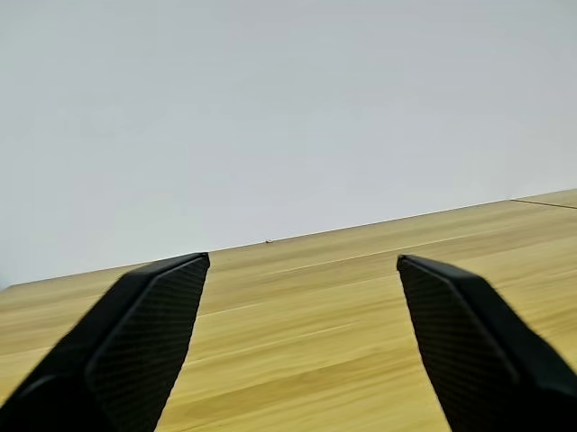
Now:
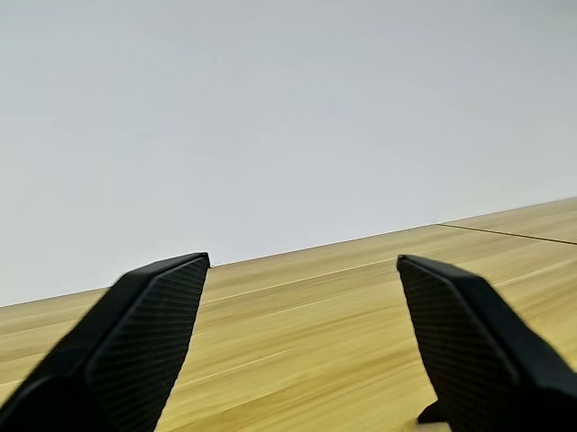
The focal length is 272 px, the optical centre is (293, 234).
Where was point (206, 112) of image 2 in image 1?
[272, 84]
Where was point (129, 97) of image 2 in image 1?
[201, 72]
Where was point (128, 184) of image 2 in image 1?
[200, 160]
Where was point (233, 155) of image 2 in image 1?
[297, 127]
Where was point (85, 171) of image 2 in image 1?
[163, 147]
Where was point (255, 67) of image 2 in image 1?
[323, 32]
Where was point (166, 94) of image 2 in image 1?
[235, 67]
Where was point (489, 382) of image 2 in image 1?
on the gripper
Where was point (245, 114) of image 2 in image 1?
[311, 84]
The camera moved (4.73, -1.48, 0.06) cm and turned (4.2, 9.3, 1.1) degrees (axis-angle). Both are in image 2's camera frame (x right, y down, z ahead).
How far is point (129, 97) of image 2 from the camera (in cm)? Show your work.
In image 1: (201, 72)
Lens distortion: small
With the camera's turn undone = (201, 72) rotated by (-4.2, -9.3, -1.1) degrees = (150, 90)
Shift in x = 150 - 129 = 21 px
Pixels from centre = 150 - 293 = -143 px
Depth = (focal length · move right - pixels from centre · move ahead) / shift = (272 · 4.73 - (-143) · 0.06) / 21 = (1286.56 - (-8.58)) / 21 = 1295.14 / 21 = 61.7 cm
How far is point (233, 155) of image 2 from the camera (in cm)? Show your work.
In image 1: (297, 127)
Lens distortion: small
With the camera's turn undone = (297, 127) rotated by (-4.2, -9.3, -1.1) degrees = (251, 149)
Shift in x = 251 - 233 = 18 px
Pixels from centre = 251 - 293 = -42 px
Depth = (focal length · move right - pixels from centre · move ahead) / shift = (272 · 4.73 - (-42) · 0.06) / 18 = (1286.56 - (-2.52)) / 18 = 1289.08 / 18 = 71.6 cm
